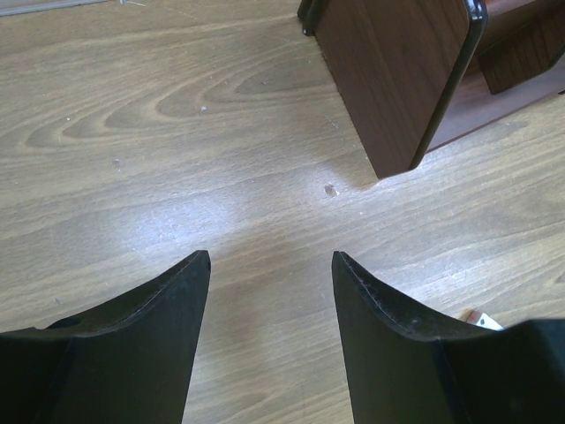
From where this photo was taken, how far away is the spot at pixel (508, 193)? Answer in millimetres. 275 millimetres
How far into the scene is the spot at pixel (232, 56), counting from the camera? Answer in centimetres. 25.0 centimetres
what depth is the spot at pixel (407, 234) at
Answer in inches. 10.3 inches
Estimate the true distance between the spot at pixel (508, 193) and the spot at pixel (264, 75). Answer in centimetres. 21.4 centimetres
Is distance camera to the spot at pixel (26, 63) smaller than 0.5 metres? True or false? True
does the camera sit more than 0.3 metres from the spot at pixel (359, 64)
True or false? False
